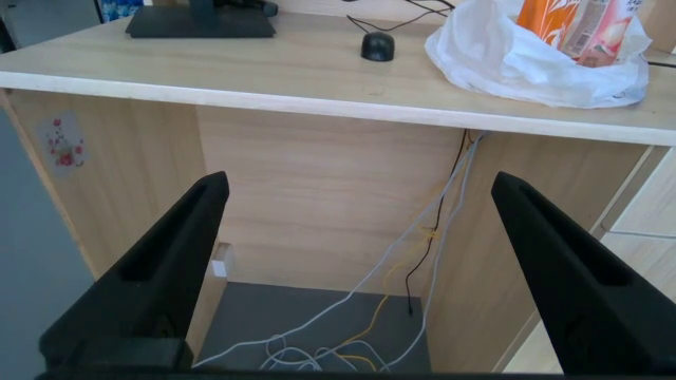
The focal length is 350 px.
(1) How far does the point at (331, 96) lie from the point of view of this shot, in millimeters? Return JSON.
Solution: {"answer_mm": 374}
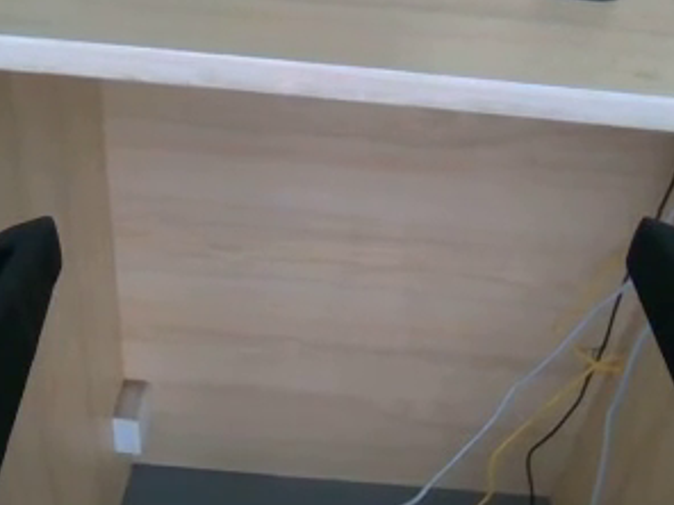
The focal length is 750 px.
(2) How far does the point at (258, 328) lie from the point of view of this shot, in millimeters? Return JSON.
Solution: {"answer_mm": 1062}
